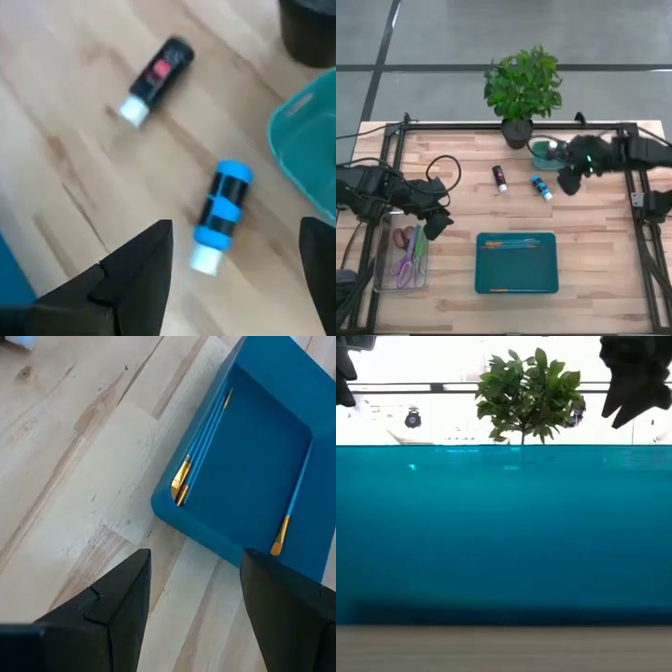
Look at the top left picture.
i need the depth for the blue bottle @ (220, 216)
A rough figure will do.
Roughly 11 inches from the viewpoint.
